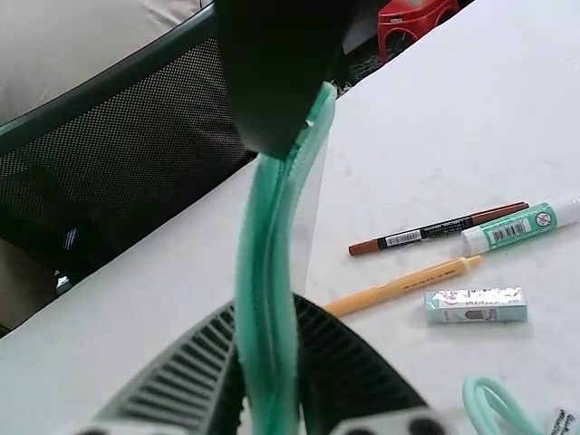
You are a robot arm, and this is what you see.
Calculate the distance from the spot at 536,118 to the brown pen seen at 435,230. 16.2 cm
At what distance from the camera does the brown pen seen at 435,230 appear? 31.7 cm
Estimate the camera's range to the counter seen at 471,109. 42.7 cm
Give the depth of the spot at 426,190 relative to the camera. 36.4 cm
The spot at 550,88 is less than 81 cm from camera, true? yep
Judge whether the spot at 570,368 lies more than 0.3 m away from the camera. nope
